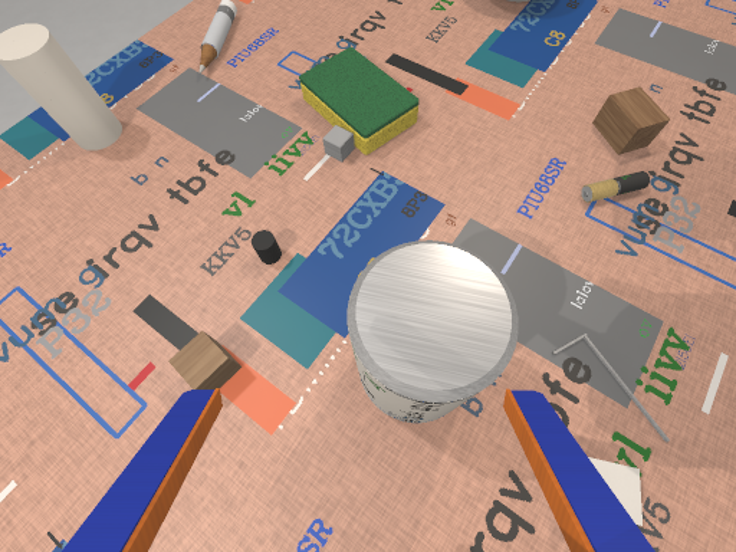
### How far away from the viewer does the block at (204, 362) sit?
24.2 cm

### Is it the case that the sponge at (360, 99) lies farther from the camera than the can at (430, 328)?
Yes

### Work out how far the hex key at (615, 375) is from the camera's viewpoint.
25.5 cm

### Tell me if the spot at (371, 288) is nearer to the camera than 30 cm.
Yes

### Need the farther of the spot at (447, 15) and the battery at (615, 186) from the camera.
The spot at (447, 15)

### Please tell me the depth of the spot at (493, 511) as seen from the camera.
22.7 cm

